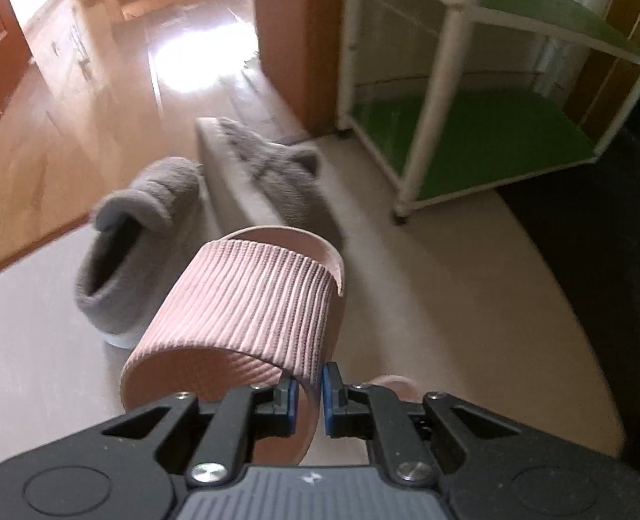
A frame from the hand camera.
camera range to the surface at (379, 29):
38 cm
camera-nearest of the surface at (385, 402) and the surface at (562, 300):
the surface at (385, 402)
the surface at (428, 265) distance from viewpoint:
41 cm
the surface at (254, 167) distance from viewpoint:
36 cm
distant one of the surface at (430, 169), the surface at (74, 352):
the surface at (430, 169)
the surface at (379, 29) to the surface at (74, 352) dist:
56 cm
